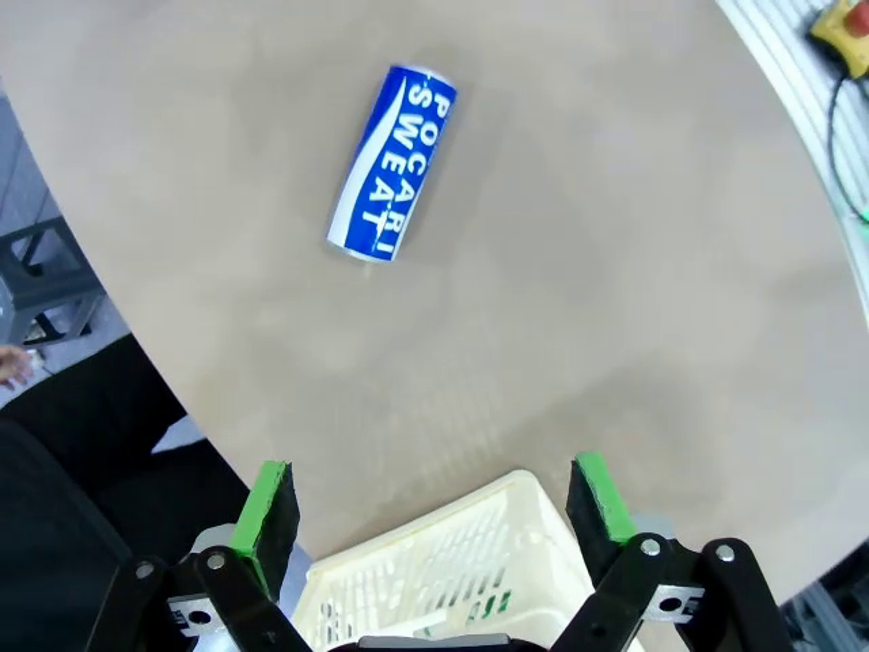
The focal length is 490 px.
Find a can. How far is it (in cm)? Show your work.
Pixel: (391, 201)
Edge pixels: (357, 150), (427, 176)
Size in pixels = sqrt((427 - 357)^2 + (176 - 150)^2) = 75 px
Physical size: about 5.0 cm
Depth = focal length * physical size / size in pixels = 490 * 5.0 / 75 = 32.7 cm
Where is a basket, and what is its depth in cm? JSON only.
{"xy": [448, 571], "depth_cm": 33.5}
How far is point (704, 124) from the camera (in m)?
0.320
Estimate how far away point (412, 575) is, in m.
0.356
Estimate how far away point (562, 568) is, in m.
0.320
